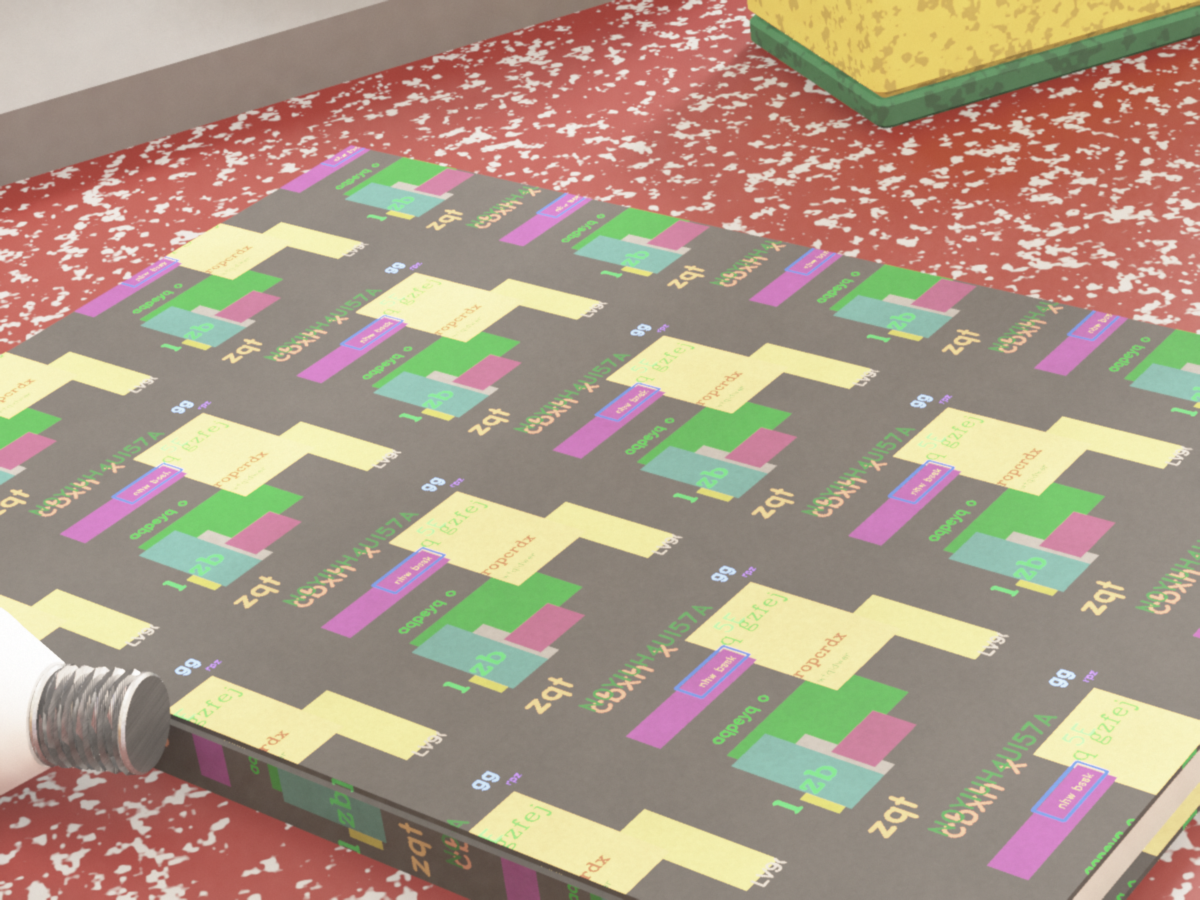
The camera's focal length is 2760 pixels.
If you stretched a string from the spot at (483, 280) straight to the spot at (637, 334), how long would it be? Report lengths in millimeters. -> 36mm.
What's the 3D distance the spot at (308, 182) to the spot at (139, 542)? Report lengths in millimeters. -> 123mm.
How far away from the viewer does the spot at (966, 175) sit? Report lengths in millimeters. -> 509mm.
